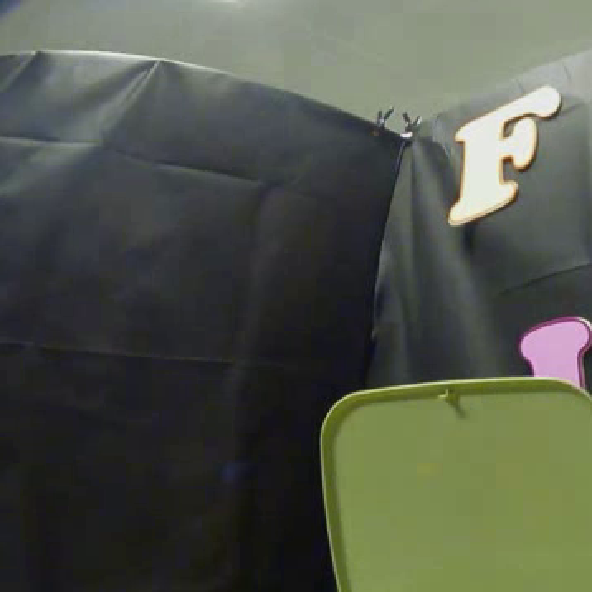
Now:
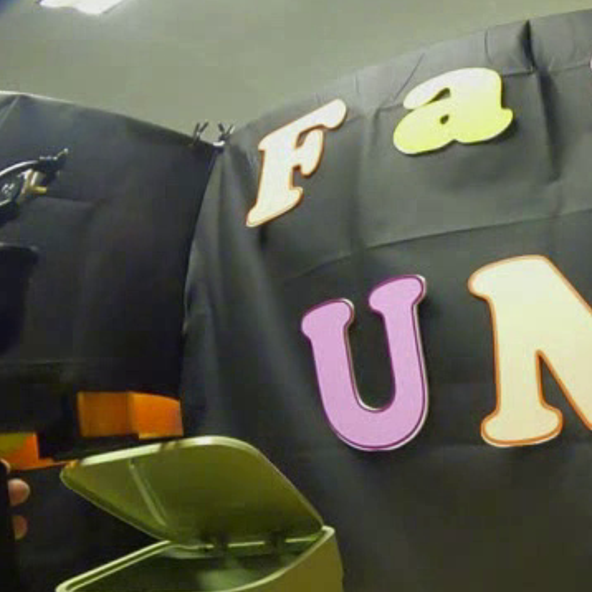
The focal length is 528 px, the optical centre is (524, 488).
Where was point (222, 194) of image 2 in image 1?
[415, 187]
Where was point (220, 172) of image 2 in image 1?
[411, 164]
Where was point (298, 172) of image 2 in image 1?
[509, 165]
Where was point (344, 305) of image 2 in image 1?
[581, 325]
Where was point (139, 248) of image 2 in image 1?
[317, 242]
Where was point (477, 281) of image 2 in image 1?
out of view
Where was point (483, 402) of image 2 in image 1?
out of view
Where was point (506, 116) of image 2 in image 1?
out of view
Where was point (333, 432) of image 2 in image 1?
hidden
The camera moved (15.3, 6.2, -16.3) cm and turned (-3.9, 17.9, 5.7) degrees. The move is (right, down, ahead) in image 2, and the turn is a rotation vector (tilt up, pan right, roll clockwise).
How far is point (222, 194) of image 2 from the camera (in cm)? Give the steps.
In image 1: (415, 187)
Lens distortion: too large to triangulate
Depth by eye ≈ 93.8 cm
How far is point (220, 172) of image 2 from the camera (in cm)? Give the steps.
In image 1: (411, 164)
Lens distortion: too large to triangulate
Depth by eye ≈ 94.0 cm
